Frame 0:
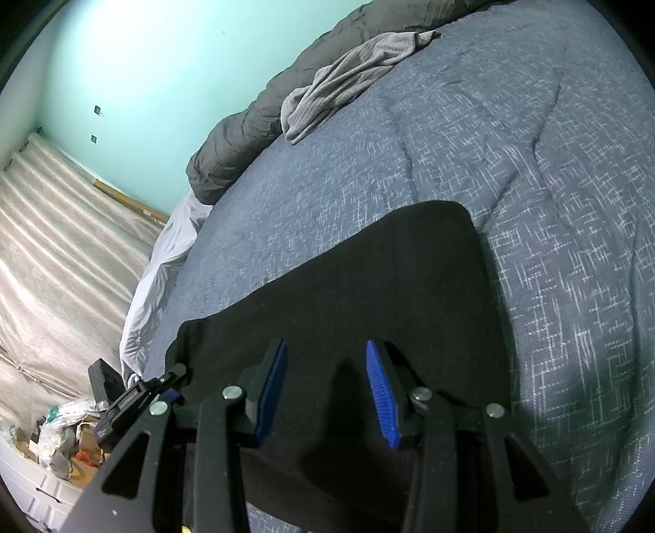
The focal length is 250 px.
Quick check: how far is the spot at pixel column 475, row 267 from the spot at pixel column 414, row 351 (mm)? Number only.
58
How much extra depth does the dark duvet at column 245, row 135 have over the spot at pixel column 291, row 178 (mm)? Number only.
353
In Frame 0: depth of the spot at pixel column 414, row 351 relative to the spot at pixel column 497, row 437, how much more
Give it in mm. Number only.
72
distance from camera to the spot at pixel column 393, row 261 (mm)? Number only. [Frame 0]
157
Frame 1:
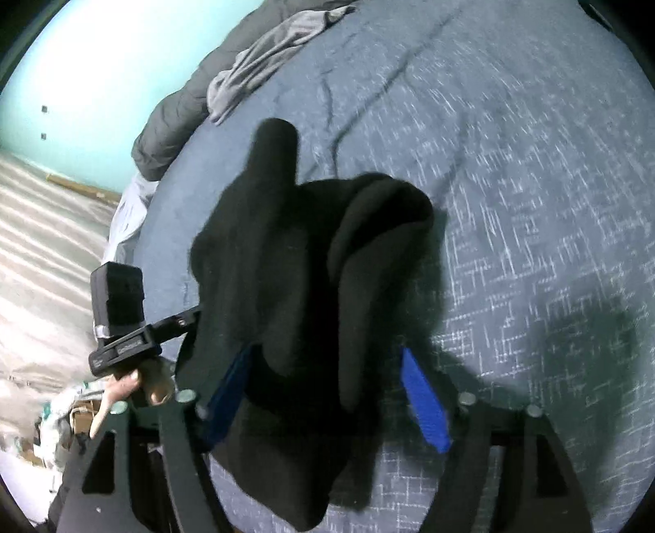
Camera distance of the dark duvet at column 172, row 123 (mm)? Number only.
753
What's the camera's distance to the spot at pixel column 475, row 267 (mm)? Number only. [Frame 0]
124
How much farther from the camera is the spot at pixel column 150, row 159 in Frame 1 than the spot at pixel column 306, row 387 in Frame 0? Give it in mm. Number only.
724
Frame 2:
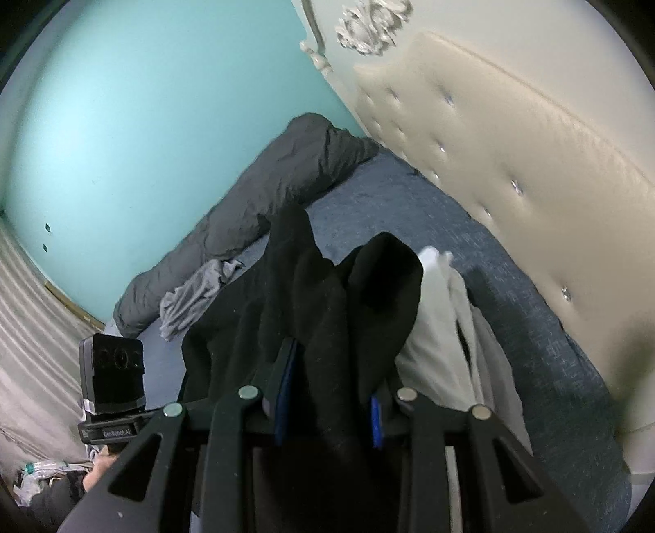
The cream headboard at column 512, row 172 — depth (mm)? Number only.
204
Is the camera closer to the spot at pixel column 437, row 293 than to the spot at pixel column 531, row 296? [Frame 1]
No.
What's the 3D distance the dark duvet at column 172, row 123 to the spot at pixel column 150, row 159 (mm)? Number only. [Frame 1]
249
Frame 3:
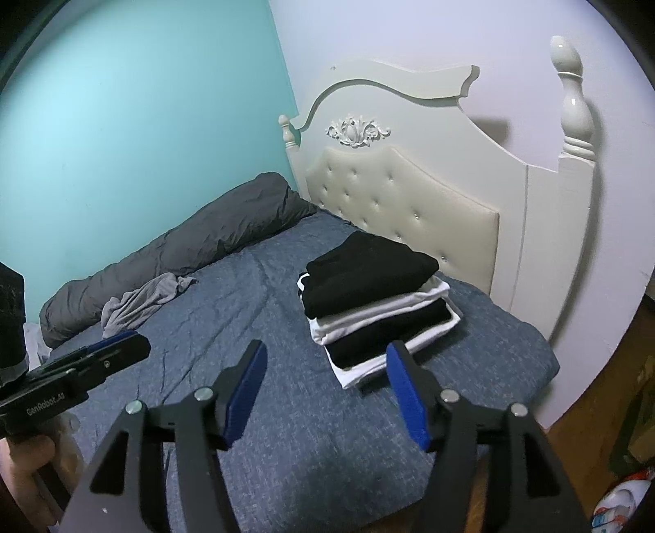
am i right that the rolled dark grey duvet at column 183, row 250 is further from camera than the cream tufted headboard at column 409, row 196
Yes.
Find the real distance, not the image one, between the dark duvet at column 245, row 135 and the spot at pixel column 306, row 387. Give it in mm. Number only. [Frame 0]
963
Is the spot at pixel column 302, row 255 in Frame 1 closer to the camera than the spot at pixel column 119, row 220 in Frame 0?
Yes.
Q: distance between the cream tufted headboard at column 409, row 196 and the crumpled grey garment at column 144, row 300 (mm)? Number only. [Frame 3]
1125
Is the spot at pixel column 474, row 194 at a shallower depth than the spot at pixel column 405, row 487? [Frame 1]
No.
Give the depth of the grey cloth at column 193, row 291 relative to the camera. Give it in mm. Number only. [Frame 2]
984
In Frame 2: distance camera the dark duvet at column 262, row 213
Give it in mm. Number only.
934
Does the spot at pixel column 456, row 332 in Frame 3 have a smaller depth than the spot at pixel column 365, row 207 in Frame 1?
No.
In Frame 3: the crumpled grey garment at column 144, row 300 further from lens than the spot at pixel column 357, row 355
Yes.
